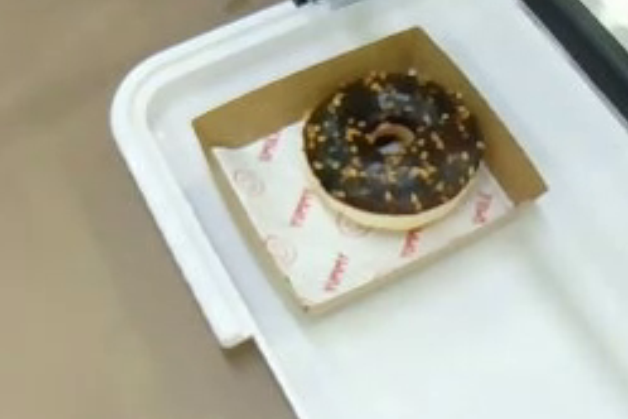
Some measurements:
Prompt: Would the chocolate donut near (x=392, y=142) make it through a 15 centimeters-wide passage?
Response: yes

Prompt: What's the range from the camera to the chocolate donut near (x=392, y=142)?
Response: Estimated at 48 centimeters.

